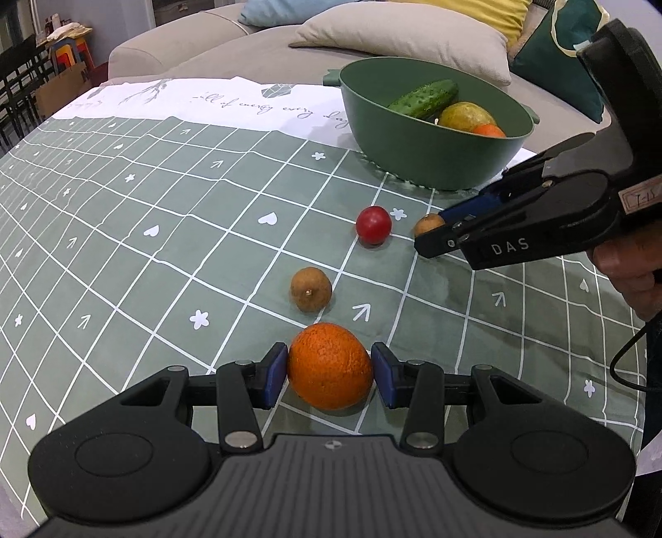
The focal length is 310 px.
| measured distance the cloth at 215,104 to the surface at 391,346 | 406 millimeters |
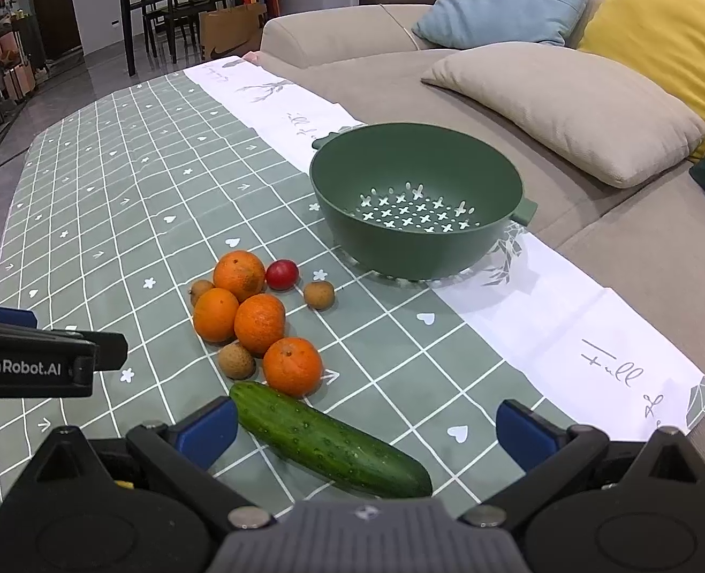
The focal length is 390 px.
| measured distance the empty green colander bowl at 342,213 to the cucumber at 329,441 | 168 millimeters |
